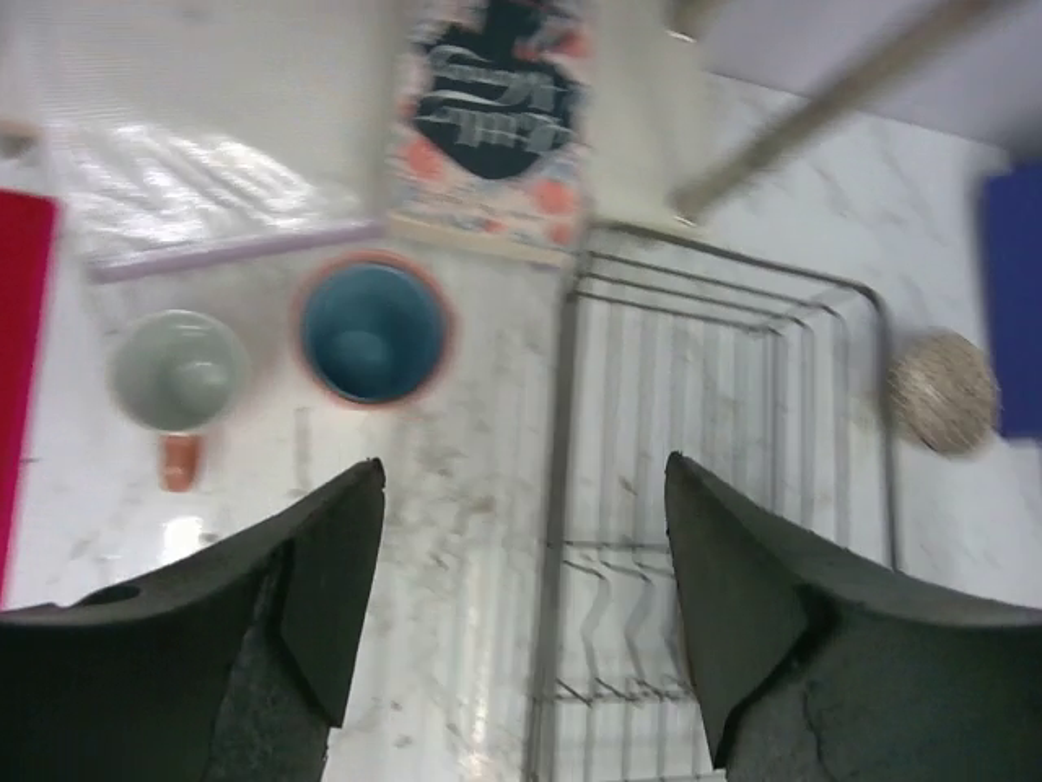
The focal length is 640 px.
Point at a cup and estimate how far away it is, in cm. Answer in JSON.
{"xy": [372, 331], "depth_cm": 44.6}
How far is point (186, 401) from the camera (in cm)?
40.9
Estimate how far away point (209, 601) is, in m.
0.07
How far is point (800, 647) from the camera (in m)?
0.07
